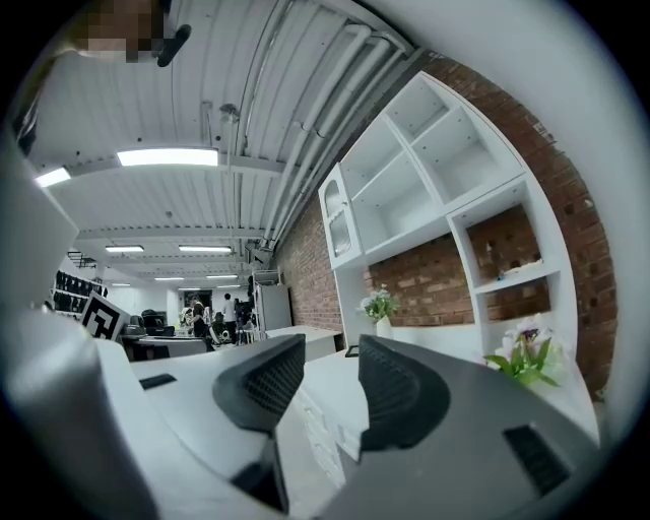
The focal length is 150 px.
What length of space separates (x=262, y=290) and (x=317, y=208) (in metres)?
1.743

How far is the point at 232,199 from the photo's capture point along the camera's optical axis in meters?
2.231

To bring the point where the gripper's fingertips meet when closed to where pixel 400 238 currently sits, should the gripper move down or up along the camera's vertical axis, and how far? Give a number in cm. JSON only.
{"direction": "up", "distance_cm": 13.8}

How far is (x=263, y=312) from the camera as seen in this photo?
2.471 meters

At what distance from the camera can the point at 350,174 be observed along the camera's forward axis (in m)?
0.923

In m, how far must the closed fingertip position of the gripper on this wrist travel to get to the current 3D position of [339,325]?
1.491

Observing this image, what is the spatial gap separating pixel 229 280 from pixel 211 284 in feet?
1.735

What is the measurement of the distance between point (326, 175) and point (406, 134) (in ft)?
4.224

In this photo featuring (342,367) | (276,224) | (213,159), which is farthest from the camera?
(276,224)

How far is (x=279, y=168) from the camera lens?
1789 millimetres

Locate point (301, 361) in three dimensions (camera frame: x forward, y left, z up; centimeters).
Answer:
(9.7, 1.9, -7.3)

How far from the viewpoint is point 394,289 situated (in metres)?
0.926

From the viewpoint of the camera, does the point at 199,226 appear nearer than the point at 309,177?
No

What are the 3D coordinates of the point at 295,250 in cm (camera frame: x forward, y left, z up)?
(264.5, 57.4, 15.8)

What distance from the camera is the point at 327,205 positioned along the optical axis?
1.037 m

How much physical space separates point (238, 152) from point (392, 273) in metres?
2.156

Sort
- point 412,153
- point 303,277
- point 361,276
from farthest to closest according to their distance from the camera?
point 303,277 > point 361,276 > point 412,153

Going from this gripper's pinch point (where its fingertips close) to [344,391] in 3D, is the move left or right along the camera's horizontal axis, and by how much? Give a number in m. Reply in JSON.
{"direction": "right", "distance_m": 0.062}

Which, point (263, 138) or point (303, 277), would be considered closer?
point (263, 138)

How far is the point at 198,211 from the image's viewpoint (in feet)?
7.583

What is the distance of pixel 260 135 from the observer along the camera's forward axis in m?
1.400

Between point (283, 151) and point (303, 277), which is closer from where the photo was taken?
point (283, 151)

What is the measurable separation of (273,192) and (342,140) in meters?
1.419

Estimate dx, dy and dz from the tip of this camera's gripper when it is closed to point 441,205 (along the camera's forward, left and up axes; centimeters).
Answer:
(31.6, -38.1, 23.0)

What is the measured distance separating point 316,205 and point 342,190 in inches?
44.55

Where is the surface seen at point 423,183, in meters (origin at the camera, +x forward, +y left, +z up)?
(0.677, -0.496, 0.397)

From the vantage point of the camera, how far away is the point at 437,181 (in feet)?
1.607
